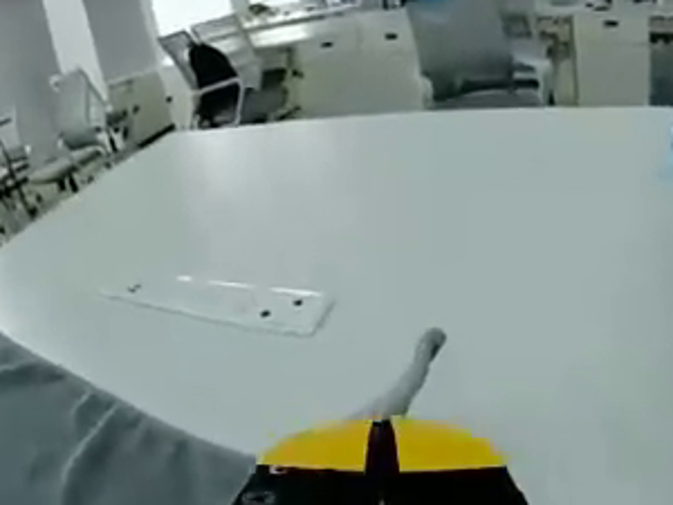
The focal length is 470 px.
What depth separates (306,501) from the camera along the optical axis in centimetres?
7.6

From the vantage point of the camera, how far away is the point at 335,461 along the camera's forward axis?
90 mm

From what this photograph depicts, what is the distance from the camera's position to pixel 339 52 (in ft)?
8.43

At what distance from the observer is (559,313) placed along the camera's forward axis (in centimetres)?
36.6

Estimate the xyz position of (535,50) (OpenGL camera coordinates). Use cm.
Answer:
(95.6, 96.9, -201.3)

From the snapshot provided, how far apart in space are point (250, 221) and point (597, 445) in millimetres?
502

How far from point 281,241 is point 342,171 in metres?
0.20

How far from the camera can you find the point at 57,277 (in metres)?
0.62

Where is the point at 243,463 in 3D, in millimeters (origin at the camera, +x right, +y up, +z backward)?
(-67, -149, -309)

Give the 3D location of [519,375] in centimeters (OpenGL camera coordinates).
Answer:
(13.2, -9.3, -32.5)

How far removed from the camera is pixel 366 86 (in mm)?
2564

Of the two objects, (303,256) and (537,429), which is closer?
(537,429)

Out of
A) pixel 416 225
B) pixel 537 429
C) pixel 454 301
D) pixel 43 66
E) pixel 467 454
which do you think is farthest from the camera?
pixel 43 66

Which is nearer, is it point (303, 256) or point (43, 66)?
point (303, 256)

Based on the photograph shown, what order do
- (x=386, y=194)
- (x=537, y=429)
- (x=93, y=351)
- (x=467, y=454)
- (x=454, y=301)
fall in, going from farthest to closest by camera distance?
(x=386, y=194) > (x=93, y=351) > (x=454, y=301) > (x=537, y=429) > (x=467, y=454)

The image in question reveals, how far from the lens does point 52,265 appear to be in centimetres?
65.0

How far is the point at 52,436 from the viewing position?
34.7cm

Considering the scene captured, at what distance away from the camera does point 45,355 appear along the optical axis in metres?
0.46

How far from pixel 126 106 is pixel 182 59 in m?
1.71

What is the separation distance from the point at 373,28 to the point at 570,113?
1957 millimetres

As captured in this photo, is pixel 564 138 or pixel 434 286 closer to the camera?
pixel 434 286

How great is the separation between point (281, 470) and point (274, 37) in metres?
3.38

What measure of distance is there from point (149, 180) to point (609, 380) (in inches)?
33.39
